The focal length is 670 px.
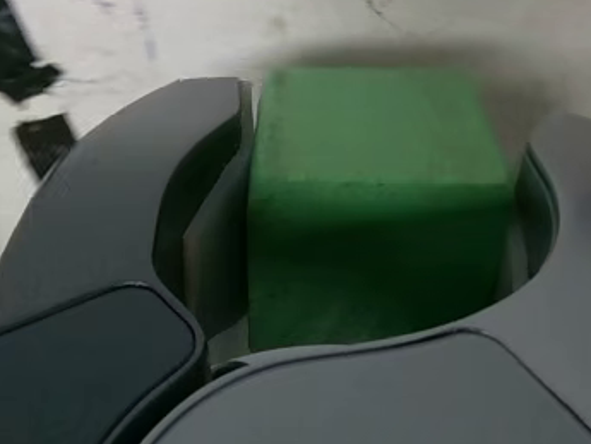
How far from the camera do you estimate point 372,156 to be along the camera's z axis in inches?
4.02

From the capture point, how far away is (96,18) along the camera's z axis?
6.47 inches

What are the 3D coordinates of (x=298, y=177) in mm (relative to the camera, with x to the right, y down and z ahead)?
(0, -7, 98)

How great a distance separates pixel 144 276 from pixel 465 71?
0.12 m

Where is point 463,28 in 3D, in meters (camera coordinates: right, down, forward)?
(0.040, -0.046, 0.161)

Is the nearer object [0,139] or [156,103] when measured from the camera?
[156,103]

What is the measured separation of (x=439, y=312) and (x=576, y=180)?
1.22 inches

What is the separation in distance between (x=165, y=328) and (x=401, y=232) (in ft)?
0.14

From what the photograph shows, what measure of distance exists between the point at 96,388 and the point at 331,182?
4.6 centimetres

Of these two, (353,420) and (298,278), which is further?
(298,278)

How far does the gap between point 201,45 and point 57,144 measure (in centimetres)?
5.3

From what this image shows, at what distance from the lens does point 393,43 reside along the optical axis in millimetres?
164

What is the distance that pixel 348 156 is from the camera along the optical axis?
102 mm

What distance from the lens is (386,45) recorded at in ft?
0.54

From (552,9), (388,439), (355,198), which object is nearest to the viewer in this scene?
(388,439)

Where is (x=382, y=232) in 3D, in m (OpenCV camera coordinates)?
(0.013, 0.001, 0.100)

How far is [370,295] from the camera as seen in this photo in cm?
10.6

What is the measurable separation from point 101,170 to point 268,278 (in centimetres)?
3.1

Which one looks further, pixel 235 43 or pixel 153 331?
pixel 235 43

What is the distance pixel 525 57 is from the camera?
164 millimetres

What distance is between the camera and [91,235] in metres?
0.08

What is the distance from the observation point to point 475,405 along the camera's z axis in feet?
0.20

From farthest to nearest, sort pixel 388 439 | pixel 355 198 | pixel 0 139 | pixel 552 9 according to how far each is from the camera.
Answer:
pixel 0 139, pixel 552 9, pixel 355 198, pixel 388 439
